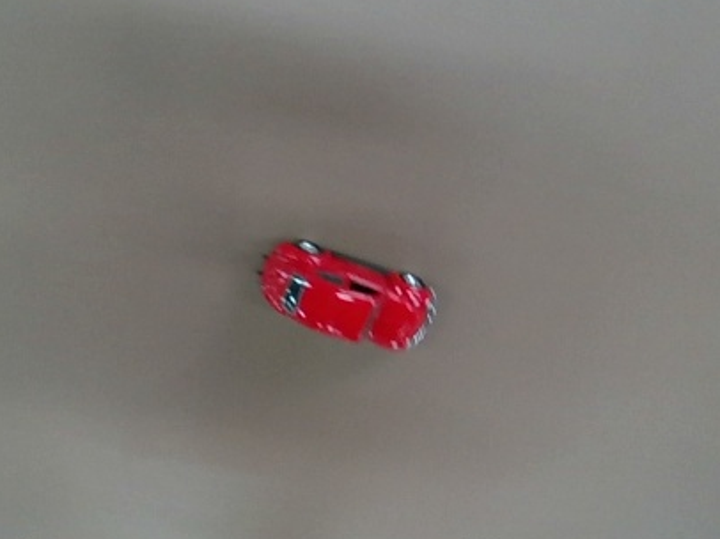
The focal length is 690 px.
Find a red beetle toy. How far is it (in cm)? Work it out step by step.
Location: (348, 295)
Edges: (261, 269), (428, 323)
Size in pixels = √((428 − 261)² + (323 − 269)²) = 176 px
Actual size ≈ 9.1 cm
Distance = focal length × actual size / size in pixels = 690 × 9.1 / 176 = 35.7 cm
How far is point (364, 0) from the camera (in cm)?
29.9
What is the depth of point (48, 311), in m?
0.39
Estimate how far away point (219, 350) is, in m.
0.40
